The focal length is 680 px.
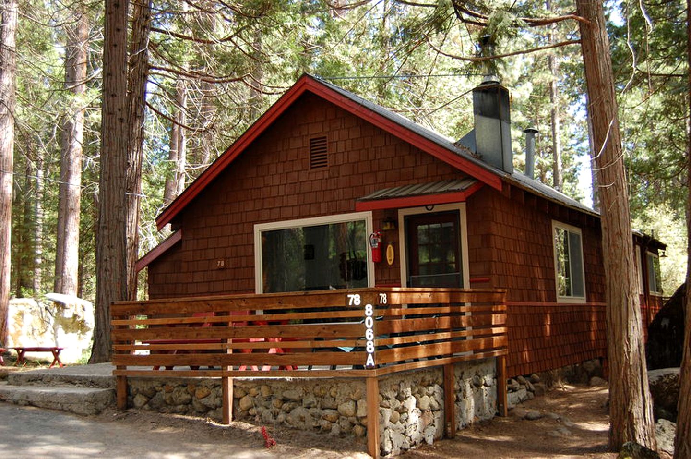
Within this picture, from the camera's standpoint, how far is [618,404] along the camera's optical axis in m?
7.41

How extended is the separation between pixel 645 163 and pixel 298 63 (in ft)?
28.5

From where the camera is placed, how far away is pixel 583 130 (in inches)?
1489

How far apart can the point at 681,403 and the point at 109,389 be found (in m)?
6.50

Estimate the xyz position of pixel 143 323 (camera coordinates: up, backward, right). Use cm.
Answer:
(-113, -827, -244)

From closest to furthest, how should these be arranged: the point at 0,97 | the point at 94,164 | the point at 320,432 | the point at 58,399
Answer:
the point at 320,432 → the point at 58,399 → the point at 0,97 → the point at 94,164

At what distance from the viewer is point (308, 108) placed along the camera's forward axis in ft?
37.9

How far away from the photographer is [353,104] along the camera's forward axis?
1073 cm

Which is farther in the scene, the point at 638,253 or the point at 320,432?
the point at 638,253

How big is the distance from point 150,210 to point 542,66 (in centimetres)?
1745

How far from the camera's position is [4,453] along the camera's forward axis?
21.0ft

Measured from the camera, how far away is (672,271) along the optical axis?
33.6 m

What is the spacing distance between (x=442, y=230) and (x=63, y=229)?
12.7m

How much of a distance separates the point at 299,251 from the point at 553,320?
179 inches

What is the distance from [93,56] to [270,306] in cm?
1608

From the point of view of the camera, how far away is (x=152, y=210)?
2477 centimetres

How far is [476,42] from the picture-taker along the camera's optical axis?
10398 mm

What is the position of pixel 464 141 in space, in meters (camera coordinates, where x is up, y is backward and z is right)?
(1.56, -12.16, 2.11)

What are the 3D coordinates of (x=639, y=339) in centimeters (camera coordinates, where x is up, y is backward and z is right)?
(-119, -745, 320)

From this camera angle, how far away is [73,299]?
15492 mm

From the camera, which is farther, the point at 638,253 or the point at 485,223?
the point at 638,253

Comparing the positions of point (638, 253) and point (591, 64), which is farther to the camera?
point (638, 253)

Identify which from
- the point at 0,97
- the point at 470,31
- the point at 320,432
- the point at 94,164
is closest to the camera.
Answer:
the point at 320,432
